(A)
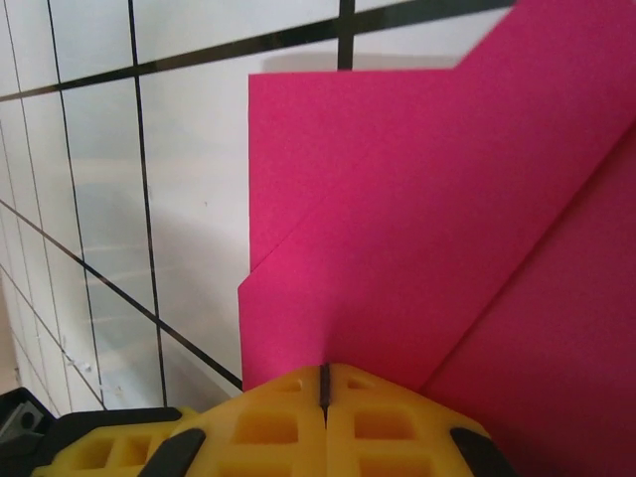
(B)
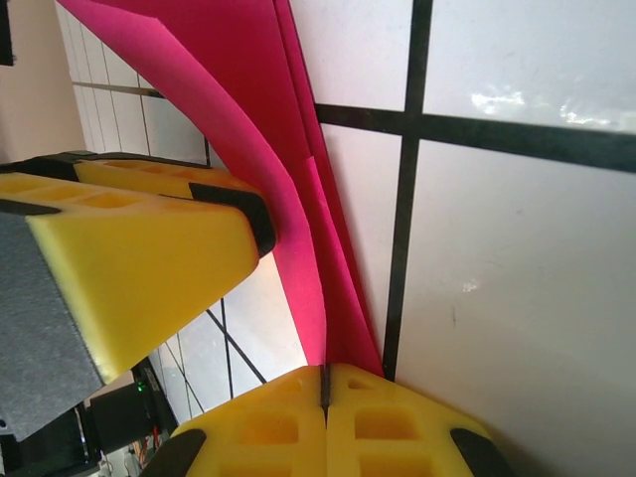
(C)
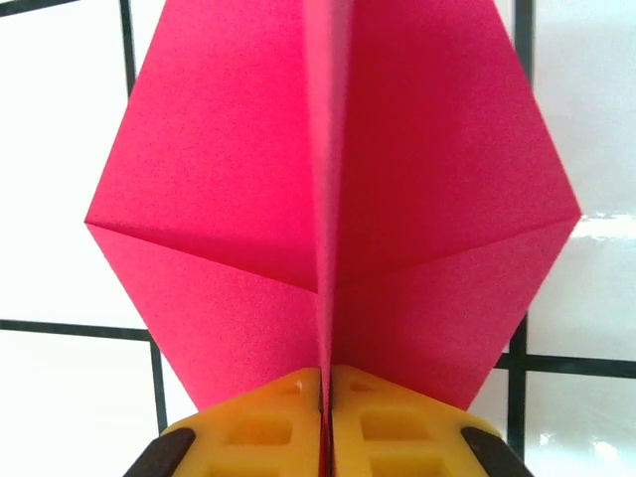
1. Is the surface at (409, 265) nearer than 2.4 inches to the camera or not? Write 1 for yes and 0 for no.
0
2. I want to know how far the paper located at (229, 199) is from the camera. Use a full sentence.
The paper located at (229, 199) sits 3.2 inches from the camera.
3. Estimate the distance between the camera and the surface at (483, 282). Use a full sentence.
The distance from the camera to the surface at (483, 282) is 3.1 inches.
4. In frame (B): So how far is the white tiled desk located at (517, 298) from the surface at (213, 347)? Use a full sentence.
A straight line from the white tiled desk located at (517, 298) to the surface at (213, 347) would be 6.9 inches long.
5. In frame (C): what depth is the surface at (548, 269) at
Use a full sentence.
The surface at (548, 269) is at a depth of 3.1 inches.
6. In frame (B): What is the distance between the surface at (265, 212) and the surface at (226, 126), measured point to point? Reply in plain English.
Straight-line distance, the surface at (265, 212) to the surface at (226, 126): 0.9 inches.
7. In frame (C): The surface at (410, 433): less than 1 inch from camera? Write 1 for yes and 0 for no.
0
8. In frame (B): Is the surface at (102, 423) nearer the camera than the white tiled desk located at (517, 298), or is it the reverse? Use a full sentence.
Comparing how far the surface at (102, 423) and the white tiled desk located at (517, 298) are from the camera, the nearer is the white tiled desk located at (517, 298).
